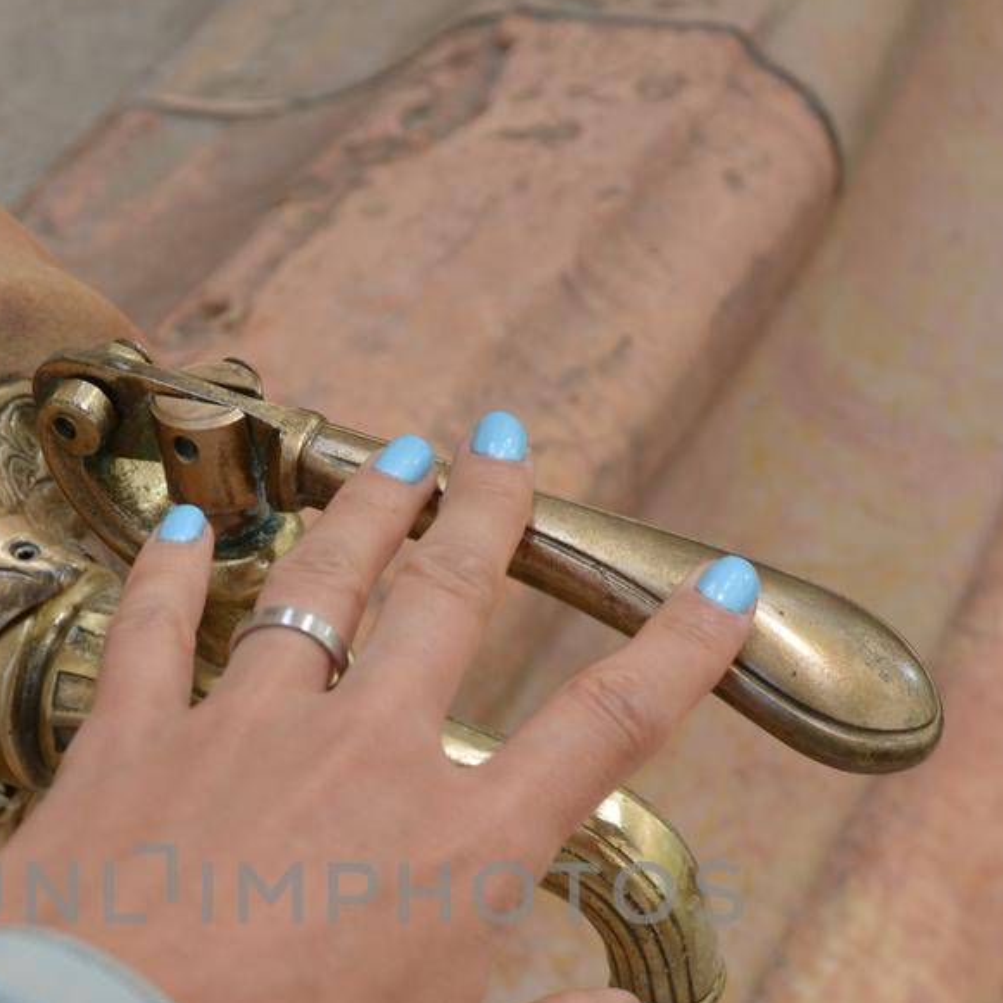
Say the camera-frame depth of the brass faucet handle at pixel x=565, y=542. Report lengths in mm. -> 489 mm.
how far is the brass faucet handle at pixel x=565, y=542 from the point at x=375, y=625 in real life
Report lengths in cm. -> 6.1 cm.
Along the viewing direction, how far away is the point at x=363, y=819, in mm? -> 412 mm.
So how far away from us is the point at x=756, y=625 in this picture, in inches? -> 18.6 in.
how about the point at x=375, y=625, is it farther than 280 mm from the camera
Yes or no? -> Yes.
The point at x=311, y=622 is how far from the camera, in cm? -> 43.7 cm.
